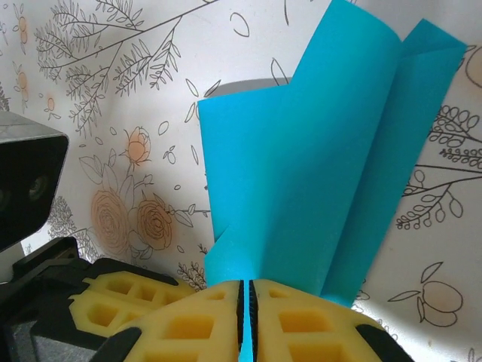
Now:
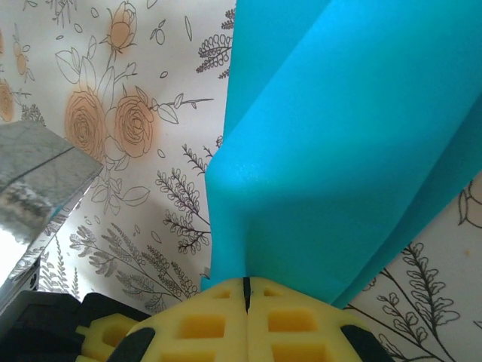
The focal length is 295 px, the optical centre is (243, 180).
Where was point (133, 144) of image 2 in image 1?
[155, 239]
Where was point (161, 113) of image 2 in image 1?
[178, 217]
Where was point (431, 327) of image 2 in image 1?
out of view
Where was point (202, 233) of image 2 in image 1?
hidden
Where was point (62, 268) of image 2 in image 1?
hidden
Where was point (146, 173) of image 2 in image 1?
[168, 263]
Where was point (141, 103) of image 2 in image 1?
[160, 207]
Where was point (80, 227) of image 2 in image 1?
hidden
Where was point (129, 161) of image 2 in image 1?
[153, 252]
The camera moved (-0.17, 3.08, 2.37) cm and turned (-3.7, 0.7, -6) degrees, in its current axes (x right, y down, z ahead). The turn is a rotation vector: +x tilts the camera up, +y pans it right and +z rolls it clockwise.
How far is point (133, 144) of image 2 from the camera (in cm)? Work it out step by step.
Same point in image 1: (155, 239)
Lens distortion: small
Corrected for the turn = (155, 239) rotated by (3.7, -0.7, 6) degrees = (147, 210)
Parallax in y = 210 - 144 = 66 px
Pixels from centre = 210 - 180 = 30 px
Depth = (focal length · move down - pixels from centre · move ahead) / parallax = (295 · 3.08 - 30 · 2.37) / 66 = (908.6 - 71.1) / 66 = 837.5 / 66 = 12.7 cm
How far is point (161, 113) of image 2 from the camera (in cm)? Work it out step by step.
Same point in image 1: (178, 217)
Lens distortion: small
Corrected for the turn = (178, 217) rotated by (3.7, -0.7, 6) degrees = (172, 191)
Parallax in y = 191 - 113 = 78 px
Pixels from centre = 191 - 180 = 11 px
Depth = (focal length · move down - pixels from centre · move ahead) / parallax = (295 · 3.08 - 11 · 2.37) / 78 = (908.6 - 26.07) / 78 = 882.53 / 78 = 11.3 cm
